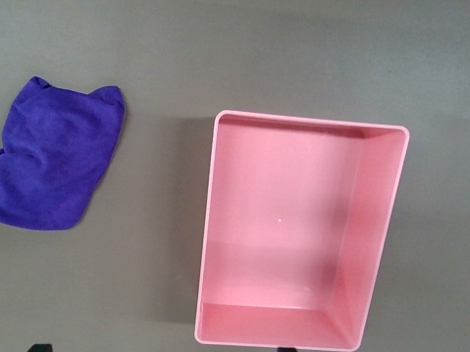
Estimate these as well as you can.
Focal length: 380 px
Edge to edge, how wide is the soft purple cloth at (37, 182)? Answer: ~15.2 cm
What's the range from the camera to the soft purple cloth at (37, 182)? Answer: ~55.7 cm
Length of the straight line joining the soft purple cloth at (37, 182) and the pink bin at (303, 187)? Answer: ~39.9 cm
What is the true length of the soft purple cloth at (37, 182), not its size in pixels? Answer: ~22.7 cm
